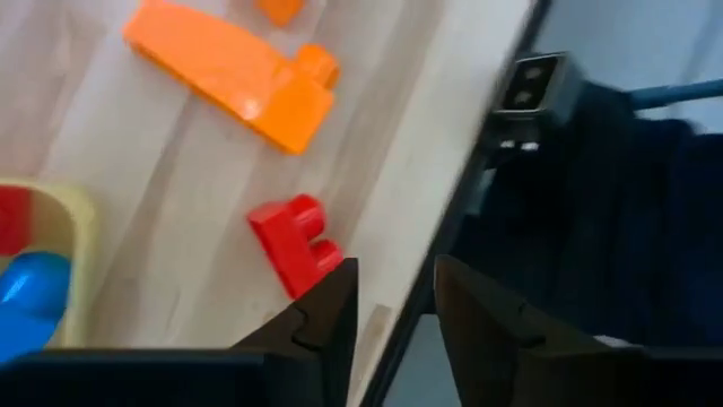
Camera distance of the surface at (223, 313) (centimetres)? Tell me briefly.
The camera is separated from the surface at (223, 313) by 22.2 centimetres.
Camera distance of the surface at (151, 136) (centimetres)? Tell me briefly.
The camera is separated from the surface at (151, 136) by 19.2 centimetres.
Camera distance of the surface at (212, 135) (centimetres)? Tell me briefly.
The camera is separated from the surface at (212, 135) by 20.4 centimetres.
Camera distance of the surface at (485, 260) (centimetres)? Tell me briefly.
The camera is separated from the surface at (485, 260) by 30.8 centimetres.
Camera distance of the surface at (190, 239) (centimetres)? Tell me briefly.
The camera is separated from the surface at (190, 239) by 20.8 centimetres.
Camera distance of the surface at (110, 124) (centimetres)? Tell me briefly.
The camera is separated from the surface at (110, 124) by 18.4 centimetres.
